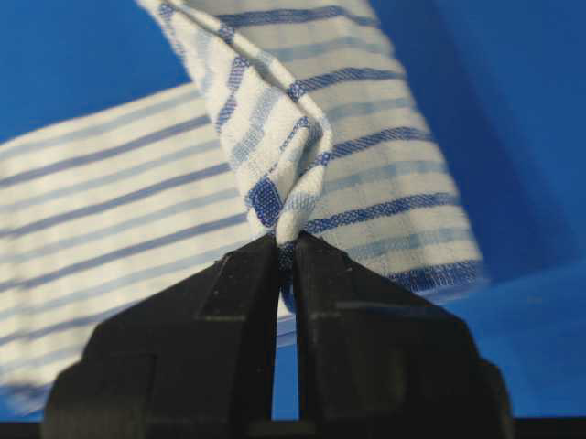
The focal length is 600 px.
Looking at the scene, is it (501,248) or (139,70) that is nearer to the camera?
(501,248)

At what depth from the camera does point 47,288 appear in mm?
268

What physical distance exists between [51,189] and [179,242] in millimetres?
71

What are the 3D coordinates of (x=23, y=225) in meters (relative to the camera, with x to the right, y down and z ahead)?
(-0.125, -0.001, 0.280)

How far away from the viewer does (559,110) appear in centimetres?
25.0

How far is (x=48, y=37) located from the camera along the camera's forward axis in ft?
1.04

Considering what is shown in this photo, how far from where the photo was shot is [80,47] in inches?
12.20

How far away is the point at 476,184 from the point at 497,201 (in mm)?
11

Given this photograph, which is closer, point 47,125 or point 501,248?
point 501,248

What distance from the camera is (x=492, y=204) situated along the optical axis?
0.24 m

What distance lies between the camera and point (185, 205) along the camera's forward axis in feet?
0.88

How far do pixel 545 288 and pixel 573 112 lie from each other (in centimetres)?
7.6

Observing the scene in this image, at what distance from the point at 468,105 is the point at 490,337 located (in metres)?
0.10

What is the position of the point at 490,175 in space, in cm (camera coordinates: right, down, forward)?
(8.3, -2.2, 24.7)

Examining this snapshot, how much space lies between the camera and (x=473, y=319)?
0.23 m

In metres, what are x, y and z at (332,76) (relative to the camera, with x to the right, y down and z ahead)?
(0.018, -0.065, 0.253)

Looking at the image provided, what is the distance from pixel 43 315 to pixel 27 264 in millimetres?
26

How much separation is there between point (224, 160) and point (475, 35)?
4.98 inches

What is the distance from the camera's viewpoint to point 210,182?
0.27 metres

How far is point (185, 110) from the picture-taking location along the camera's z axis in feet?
0.93
